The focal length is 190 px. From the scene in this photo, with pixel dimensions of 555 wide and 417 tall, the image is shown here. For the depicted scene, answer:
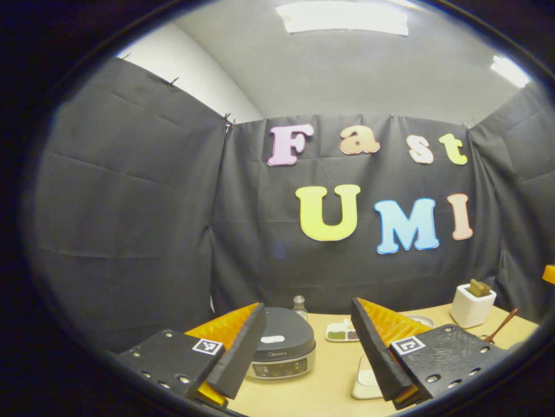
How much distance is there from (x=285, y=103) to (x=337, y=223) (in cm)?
266.5

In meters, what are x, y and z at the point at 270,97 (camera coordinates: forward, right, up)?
(2.520, -0.195, 2.044)

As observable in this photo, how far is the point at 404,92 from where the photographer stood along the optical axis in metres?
1.591

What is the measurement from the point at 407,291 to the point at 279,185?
99.6 centimetres

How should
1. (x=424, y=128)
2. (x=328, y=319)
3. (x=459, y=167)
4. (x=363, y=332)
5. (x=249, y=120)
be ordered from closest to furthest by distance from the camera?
(x=363, y=332)
(x=328, y=319)
(x=459, y=167)
(x=424, y=128)
(x=249, y=120)

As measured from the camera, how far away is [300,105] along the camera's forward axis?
256.7cm

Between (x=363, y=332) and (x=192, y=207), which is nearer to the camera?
(x=363, y=332)

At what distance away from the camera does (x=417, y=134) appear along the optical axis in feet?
2.945

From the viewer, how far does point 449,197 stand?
73.2 centimetres

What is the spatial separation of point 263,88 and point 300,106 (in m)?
0.726

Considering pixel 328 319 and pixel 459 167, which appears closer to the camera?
pixel 328 319

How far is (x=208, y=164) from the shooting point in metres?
1.190

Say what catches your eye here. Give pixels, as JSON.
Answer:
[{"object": "rice cooker", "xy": [281, 346]}]

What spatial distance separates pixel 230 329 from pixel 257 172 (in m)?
1.132

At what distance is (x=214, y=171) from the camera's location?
123.7 centimetres

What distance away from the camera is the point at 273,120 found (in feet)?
4.217

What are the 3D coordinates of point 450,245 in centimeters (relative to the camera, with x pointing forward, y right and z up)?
(66.4, 93.6, -23.5)

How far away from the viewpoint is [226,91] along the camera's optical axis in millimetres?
2007
